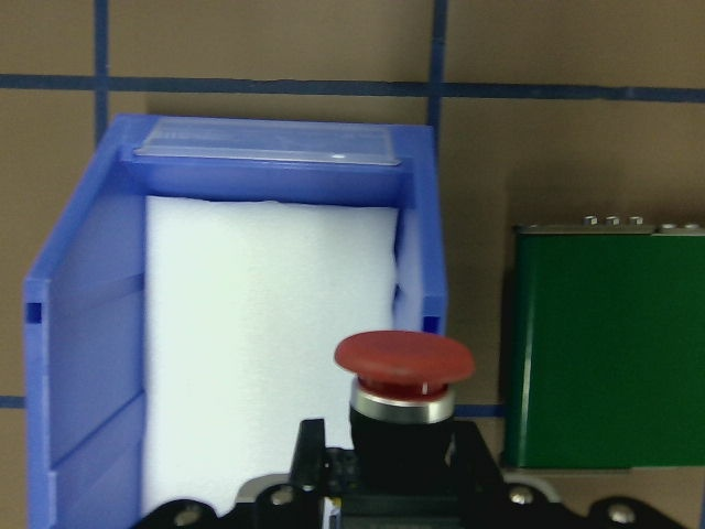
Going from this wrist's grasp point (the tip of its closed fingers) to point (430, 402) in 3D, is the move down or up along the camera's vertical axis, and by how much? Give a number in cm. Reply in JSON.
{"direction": "up", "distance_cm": 2.3}

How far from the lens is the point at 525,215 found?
374 mm

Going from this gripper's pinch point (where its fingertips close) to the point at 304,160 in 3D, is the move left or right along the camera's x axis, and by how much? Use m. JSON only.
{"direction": "left", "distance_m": 0.043}

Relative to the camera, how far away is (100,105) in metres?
0.360

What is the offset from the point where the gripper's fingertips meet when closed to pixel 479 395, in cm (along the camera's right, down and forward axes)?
(8.2, 4.0, 22.9)

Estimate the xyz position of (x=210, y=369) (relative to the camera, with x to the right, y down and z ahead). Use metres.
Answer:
(-0.101, 0.072, 0.356)

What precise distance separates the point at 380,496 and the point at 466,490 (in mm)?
21

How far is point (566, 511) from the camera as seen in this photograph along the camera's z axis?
11.0 centimetres

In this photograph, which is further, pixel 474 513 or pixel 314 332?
pixel 314 332

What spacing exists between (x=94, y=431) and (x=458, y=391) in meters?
0.249

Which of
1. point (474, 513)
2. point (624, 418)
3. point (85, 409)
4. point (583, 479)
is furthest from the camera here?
point (583, 479)

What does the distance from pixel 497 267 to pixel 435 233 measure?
0.130 metres

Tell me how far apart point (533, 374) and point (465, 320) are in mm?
76

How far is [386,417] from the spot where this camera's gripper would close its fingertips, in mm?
39

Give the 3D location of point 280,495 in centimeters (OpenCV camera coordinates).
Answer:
(-1.6, 5.0, 11.1)

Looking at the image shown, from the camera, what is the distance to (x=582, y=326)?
1.028 ft

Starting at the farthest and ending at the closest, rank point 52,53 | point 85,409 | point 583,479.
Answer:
point 583,479 → point 52,53 → point 85,409

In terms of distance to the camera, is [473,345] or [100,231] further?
[473,345]

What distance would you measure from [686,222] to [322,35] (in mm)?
298

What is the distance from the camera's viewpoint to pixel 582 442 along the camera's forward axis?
32.2cm

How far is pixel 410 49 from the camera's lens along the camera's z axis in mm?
358

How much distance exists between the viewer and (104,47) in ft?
1.166

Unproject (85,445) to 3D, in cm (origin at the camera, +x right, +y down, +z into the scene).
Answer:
(-15.3, 10.2, 28.9)

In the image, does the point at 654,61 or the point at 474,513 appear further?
the point at 654,61

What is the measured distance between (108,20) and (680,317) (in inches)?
16.72

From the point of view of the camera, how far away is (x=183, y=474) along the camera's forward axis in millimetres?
365

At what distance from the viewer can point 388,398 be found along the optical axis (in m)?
0.128
